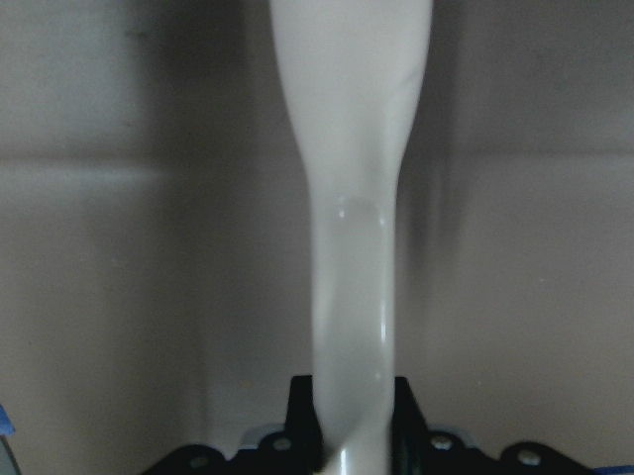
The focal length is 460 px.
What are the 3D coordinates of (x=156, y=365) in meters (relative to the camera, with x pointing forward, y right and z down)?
(0.258, -0.092, 0.071)

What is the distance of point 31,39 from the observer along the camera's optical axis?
17.3cm

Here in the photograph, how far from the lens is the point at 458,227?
21.6 cm

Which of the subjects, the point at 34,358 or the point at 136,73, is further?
the point at 34,358

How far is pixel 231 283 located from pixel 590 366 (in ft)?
0.684

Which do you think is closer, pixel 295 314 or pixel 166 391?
pixel 295 314

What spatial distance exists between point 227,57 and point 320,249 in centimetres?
9.1

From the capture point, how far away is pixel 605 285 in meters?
0.234

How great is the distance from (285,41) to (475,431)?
0.856 ft

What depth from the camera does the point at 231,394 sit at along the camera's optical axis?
0.270 meters

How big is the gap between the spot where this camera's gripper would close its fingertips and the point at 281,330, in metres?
0.092

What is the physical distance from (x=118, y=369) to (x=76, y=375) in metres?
0.025

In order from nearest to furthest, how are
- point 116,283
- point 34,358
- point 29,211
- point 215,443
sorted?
point 29,211
point 116,283
point 34,358
point 215,443

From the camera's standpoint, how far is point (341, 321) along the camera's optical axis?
0.437 ft

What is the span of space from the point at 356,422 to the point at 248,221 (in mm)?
111

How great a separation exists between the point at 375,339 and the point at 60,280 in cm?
17.4

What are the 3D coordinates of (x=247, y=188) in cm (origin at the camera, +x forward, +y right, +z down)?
(20.5, -3.2, -2.3)

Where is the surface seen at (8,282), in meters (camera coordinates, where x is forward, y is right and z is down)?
(0.229, -0.155, 0.022)

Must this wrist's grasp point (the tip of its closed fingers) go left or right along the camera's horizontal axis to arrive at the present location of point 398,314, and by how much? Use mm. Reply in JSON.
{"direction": "right", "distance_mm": 29}

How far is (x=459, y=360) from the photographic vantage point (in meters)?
0.259

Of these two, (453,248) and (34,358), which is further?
(34,358)

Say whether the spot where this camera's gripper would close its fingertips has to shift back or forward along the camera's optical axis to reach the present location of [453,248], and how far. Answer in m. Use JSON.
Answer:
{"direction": "forward", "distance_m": 0.062}

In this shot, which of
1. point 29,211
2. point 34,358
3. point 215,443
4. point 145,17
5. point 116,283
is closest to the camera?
point 145,17

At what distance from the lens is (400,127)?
0.446ft

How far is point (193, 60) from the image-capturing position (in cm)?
17.8

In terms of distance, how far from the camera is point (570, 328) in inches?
9.76

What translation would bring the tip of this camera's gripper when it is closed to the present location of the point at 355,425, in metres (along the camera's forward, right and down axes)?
(-0.029, -0.002, -0.004)
